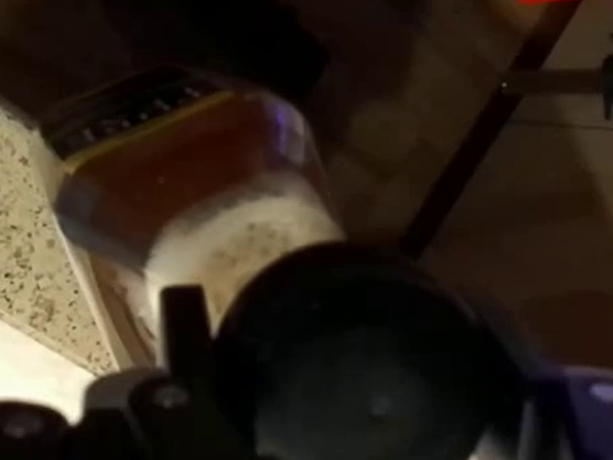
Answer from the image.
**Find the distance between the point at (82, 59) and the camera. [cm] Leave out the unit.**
132.3

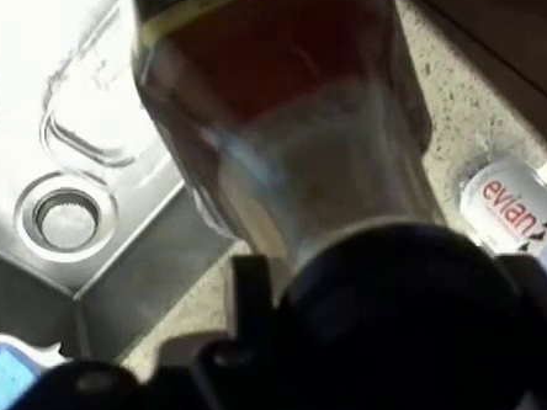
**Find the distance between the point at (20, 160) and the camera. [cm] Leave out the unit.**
92.9

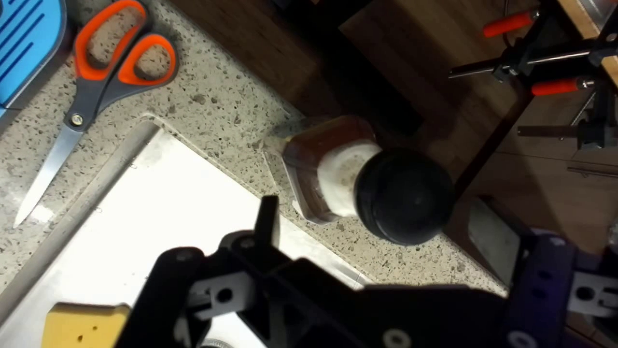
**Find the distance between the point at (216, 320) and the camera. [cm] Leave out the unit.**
52.9

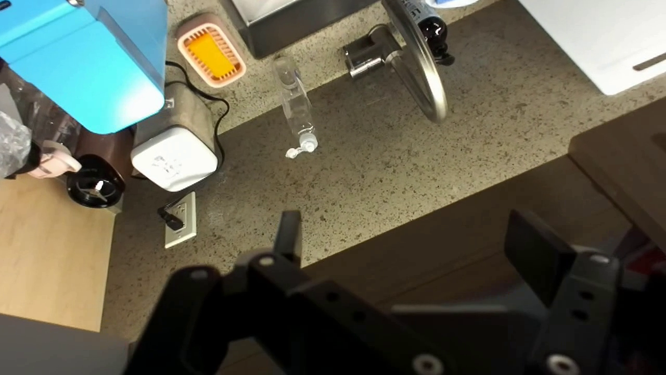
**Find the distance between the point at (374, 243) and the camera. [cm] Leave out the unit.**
29.4

